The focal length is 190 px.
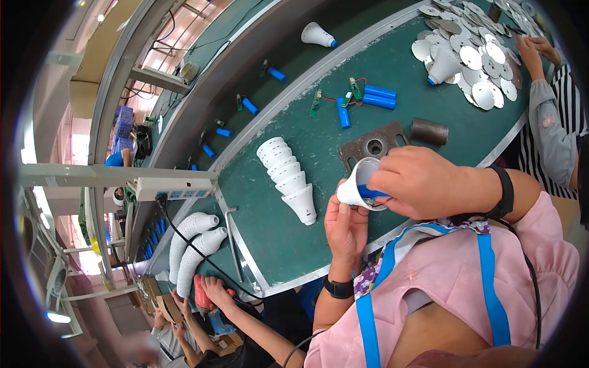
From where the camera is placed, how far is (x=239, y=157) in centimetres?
49.0

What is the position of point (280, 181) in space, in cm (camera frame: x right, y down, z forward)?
(-4.7, -0.5, 36.0)

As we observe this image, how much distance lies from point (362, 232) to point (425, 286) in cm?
14.4

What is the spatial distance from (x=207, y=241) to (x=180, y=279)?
13.17 inches

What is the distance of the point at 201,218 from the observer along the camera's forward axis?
19.28 inches

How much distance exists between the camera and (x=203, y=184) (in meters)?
0.465

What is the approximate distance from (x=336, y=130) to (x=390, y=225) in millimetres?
219

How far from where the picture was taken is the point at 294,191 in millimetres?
354

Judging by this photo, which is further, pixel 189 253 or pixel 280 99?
pixel 189 253

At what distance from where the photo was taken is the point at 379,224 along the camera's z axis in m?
0.341

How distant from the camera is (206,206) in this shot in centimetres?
55.7

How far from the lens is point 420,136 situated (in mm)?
284

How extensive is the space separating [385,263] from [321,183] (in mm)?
228

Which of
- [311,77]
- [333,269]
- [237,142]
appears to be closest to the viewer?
[333,269]

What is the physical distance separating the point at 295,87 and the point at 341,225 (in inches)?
13.48

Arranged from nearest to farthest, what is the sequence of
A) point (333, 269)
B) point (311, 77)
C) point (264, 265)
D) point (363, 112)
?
point (333, 269) → point (363, 112) → point (311, 77) → point (264, 265)

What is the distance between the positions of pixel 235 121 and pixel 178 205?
1.501 ft

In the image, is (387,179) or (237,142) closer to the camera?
(387,179)

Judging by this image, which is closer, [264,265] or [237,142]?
[264,265]

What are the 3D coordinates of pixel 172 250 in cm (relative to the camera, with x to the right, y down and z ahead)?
(-53.4, 26.8, 58.7)

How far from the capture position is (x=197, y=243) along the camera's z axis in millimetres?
486

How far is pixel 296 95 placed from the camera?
0.419m

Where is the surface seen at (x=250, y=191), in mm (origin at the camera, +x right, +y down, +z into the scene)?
(-139, 19, 469)
